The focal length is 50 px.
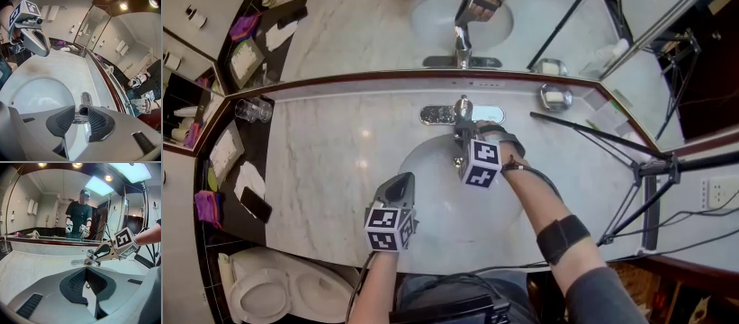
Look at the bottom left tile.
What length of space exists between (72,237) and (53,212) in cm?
122.9

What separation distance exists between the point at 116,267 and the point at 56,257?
1.707ft

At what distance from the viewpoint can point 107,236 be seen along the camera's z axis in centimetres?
103.1

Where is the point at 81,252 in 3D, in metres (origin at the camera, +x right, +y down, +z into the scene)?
(0.006, 0.082, 0.427)

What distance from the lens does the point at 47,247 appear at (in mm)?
335

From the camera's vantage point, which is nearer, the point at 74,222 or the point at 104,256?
the point at 104,256

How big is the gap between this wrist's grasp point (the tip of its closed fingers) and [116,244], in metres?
0.120

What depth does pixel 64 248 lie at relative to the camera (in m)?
0.373

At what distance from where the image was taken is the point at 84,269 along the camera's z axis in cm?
9.2

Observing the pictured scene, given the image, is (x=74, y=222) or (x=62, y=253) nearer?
(x=62, y=253)

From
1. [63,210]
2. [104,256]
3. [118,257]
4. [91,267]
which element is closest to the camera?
[118,257]

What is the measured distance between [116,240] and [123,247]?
0.039 m

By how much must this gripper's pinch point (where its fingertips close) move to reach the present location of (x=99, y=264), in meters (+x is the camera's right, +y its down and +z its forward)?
(0.084, 0.068, 0.129)

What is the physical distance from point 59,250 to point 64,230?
6.269ft

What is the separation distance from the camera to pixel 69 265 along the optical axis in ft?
1.004

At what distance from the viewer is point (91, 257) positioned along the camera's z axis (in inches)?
12.58

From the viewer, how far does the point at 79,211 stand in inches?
31.76

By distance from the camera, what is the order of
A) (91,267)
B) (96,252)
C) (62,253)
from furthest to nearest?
(62,253)
(91,267)
(96,252)

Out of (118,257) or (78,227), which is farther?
(78,227)

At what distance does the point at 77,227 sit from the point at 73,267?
0.772 metres

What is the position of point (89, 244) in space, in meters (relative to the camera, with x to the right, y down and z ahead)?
(0.083, 0.010, 0.419)

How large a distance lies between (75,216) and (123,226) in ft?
3.086

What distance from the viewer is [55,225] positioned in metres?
1.884

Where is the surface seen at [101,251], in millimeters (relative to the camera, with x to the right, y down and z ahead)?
(117, 44, 245)

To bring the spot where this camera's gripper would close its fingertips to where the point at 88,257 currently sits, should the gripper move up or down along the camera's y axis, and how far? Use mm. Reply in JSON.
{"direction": "down", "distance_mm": 46}

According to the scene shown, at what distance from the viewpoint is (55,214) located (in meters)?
1.577

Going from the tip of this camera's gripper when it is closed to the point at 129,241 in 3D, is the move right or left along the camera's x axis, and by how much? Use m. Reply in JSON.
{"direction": "right", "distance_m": 0.122}
